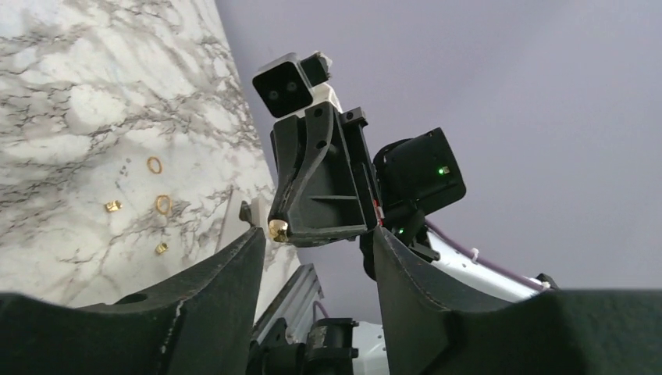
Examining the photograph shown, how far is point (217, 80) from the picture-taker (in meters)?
0.615

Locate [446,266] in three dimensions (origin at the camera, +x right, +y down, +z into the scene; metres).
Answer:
(0.117, 0.079, 0.352)

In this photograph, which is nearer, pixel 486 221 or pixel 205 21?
pixel 205 21

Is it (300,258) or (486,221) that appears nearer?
(486,221)

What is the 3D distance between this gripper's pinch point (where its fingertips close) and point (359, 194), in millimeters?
101

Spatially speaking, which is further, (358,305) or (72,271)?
(358,305)

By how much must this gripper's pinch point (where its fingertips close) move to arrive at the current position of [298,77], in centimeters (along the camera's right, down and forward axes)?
(-2.2, -11.1, 12.4)

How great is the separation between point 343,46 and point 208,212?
436 millimetres

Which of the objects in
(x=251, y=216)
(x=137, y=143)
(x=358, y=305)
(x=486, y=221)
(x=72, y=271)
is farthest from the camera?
(x=358, y=305)

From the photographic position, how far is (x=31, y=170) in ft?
0.891

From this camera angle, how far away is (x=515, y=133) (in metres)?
0.659

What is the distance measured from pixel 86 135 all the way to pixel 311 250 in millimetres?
540

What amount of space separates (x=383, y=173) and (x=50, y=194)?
0.949ft

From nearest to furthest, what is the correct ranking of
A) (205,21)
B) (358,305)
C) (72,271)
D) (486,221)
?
1. (72,271)
2. (205,21)
3. (486,221)
4. (358,305)

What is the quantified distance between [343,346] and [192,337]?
1.387 feet

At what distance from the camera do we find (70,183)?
0.300 metres

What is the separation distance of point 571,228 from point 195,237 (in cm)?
69.6

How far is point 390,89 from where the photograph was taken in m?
0.690

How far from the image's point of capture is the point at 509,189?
682mm

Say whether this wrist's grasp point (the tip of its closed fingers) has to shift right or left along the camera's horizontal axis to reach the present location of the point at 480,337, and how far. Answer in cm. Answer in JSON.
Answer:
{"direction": "right", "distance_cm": 2.8}

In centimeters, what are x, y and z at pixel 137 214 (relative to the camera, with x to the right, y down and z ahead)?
(-21.2, 2.5, 36.2)

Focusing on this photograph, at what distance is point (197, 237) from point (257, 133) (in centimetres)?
33.5

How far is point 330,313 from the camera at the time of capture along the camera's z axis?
32.32 inches

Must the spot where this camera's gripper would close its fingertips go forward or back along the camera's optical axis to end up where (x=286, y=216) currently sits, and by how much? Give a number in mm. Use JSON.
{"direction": "forward", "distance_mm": 24}

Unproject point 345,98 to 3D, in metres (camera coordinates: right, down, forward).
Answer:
(0.024, -0.195, 0.711)

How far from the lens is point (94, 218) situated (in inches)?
12.32

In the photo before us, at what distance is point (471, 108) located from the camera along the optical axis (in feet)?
2.187
